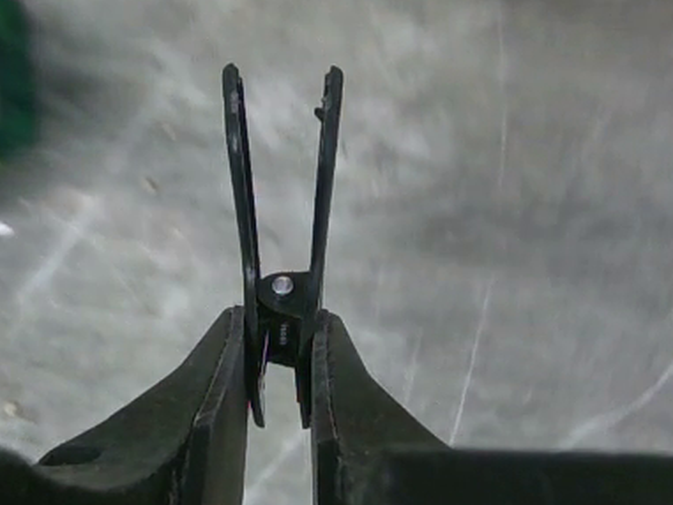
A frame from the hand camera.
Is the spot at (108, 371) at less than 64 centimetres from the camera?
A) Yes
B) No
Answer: A
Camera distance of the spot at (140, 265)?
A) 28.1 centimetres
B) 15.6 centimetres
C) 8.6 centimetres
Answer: A
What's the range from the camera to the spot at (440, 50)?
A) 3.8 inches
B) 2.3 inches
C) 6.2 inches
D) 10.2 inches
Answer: D
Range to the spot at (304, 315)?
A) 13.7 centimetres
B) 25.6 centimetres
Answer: A
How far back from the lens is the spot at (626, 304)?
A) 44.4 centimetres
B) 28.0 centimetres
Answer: B
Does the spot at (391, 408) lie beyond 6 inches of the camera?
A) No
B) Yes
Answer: A
